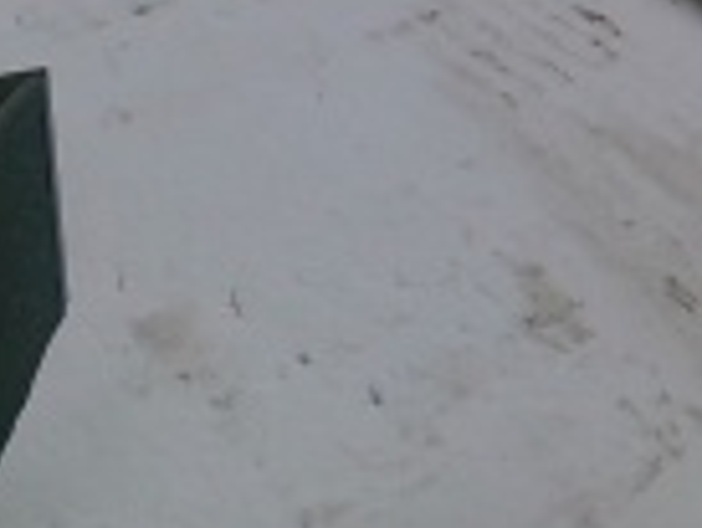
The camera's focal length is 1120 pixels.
I want to know how far the surface at column 494, row 387 is from the camera.
I'd say 20.4 cm.
need distance the surface at column 509, row 115 to the surface at column 494, row 387
About 8.5 cm apart.
Taking 10 cm as the threshold, is the surface at column 263, row 120 beyond it from the camera? (Y/N)
Y
What is the direct line distance between the surface at column 422, row 515 and the surface at column 263, row 120?
Roughly 9.9 cm.
I'm wondering how far the surface at column 371, row 520 is from the surface at column 561, row 474.
Around 3.6 cm, point to point.
The surface at column 561, row 474 and the surface at column 509, row 115: which of them is farther from the lens?
I'd go with the surface at column 509, row 115.
